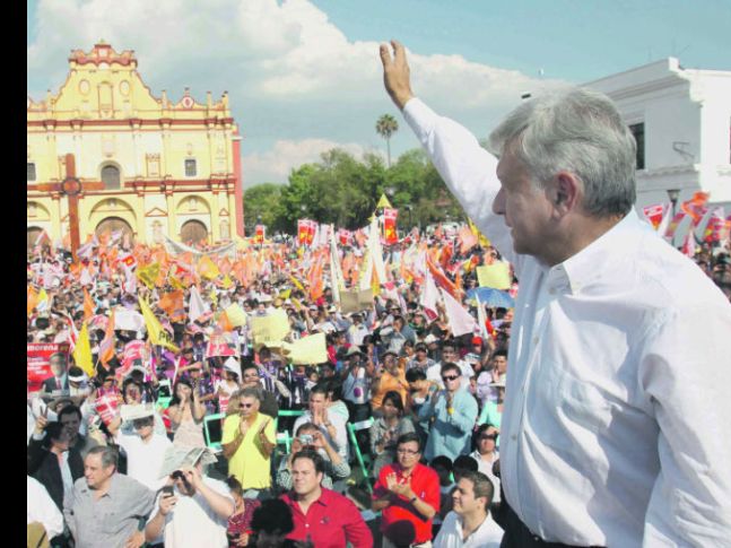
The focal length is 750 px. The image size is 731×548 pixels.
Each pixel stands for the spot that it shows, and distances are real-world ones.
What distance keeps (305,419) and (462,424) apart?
1.27m

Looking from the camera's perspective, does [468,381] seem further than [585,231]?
Yes

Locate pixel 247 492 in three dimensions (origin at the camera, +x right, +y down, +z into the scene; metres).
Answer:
(-0.87, 1.61, 5.58)

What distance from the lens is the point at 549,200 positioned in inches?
55.9

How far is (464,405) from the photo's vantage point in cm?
612

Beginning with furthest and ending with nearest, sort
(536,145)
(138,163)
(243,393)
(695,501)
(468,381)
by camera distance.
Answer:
(138,163)
(468,381)
(243,393)
(536,145)
(695,501)

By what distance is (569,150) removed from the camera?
1.39 meters

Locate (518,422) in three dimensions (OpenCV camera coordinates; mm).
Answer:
(298, 290, 1462)

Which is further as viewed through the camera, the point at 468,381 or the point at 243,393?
the point at 468,381

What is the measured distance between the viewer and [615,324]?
1.31 meters

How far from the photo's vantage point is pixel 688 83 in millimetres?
27161

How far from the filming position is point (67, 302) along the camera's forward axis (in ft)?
58.0

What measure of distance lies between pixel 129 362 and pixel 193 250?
13.8 metres

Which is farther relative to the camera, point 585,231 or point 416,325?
point 416,325

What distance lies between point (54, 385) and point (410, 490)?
4.86m

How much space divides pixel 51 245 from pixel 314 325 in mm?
31717

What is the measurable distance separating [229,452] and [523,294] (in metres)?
4.48

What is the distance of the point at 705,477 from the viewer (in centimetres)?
118

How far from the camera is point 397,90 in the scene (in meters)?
2.17

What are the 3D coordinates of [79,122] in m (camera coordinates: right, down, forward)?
(-20.79, -11.02, 55.52)

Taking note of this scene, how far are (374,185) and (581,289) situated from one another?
60318mm

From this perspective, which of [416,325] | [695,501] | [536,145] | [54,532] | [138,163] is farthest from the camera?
[138,163]

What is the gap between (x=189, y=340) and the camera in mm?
10988
